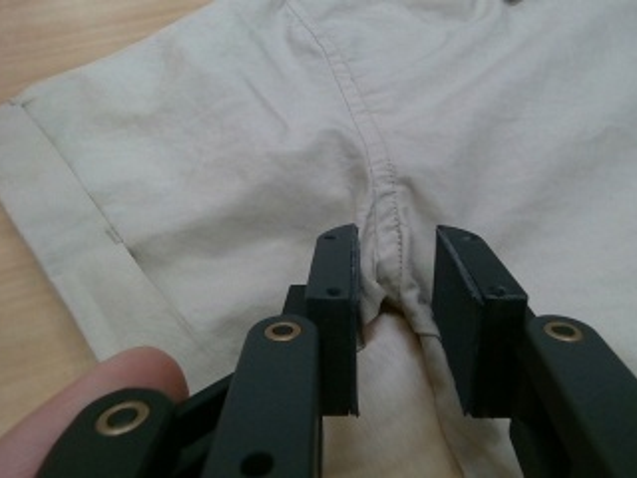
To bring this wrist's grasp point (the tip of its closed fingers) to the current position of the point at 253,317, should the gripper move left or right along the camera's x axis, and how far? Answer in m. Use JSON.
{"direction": "left", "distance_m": 0.034}

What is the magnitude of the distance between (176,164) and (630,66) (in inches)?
6.40

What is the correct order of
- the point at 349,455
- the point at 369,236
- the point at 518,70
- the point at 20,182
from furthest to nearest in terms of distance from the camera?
the point at 518,70
the point at 20,182
the point at 369,236
the point at 349,455

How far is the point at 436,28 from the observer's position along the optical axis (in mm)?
166

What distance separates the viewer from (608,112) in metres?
0.132

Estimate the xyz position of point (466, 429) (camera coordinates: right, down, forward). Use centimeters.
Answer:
(2.8, 3.6, 8.0)

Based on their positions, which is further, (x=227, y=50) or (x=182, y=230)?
(x=227, y=50)

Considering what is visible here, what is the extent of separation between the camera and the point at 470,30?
0.165m

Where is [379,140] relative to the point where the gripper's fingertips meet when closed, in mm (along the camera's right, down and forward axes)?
(-2, -36, 14)

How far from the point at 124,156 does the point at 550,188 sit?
121mm

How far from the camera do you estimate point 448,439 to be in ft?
0.264

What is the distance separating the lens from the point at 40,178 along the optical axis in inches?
4.84

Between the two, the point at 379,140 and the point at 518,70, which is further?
the point at 518,70

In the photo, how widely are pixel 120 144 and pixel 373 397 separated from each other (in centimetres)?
10.4

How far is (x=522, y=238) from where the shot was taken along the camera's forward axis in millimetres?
103

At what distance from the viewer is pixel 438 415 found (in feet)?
0.272

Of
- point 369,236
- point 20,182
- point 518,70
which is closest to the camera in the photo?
point 369,236

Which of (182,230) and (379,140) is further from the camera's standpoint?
(379,140)

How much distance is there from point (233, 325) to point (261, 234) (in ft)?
0.076

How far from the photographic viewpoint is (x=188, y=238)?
0.342 feet

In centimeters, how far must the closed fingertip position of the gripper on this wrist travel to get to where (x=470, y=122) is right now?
5.5

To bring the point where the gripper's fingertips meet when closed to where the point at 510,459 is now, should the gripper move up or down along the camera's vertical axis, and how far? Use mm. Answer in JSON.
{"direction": "down", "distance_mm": 33}

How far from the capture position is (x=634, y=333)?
8.8 cm

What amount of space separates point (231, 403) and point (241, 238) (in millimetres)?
53

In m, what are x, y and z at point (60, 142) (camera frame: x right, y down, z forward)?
(-0.076, -0.029, 0.135)

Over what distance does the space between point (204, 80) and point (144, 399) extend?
0.396ft

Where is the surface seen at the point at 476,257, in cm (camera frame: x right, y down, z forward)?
(3.0, 0.4, 8.0)
